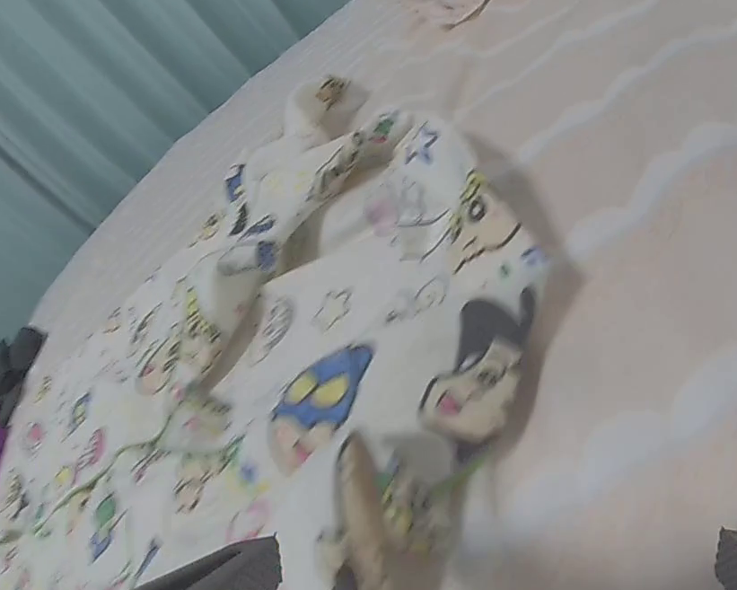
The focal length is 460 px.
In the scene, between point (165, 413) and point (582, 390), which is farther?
point (165, 413)

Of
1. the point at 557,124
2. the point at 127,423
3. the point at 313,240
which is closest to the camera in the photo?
the point at 557,124

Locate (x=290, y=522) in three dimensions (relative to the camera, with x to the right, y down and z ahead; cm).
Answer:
(-2.4, 6.4, 12.7)

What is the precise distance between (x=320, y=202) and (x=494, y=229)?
0.397ft

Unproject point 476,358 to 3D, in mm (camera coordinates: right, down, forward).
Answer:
(31, 19, 133)

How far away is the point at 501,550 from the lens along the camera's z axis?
0.113m

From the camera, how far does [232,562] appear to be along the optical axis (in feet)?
0.271

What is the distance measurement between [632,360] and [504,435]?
4.5 cm

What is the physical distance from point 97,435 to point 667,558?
1.300 feet

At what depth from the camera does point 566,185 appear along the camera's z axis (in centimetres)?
18.0

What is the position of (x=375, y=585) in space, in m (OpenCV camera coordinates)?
(-0.001, 0.072, 0.106)

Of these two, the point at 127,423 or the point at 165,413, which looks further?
the point at 127,423

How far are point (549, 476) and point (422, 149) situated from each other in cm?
16.2

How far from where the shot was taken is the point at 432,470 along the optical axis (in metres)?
0.127

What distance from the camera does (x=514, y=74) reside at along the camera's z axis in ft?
0.887

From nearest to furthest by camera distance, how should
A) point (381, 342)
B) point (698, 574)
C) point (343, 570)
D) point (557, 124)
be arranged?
1. point (698, 574)
2. point (343, 570)
3. point (381, 342)
4. point (557, 124)

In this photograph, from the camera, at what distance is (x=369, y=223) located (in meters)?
0.235

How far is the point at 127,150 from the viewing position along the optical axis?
1601 mm

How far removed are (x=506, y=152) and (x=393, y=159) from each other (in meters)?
0.059

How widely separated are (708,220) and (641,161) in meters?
0.046

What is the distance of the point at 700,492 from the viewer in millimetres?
87

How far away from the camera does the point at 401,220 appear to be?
0.220 m

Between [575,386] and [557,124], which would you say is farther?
[557,124]
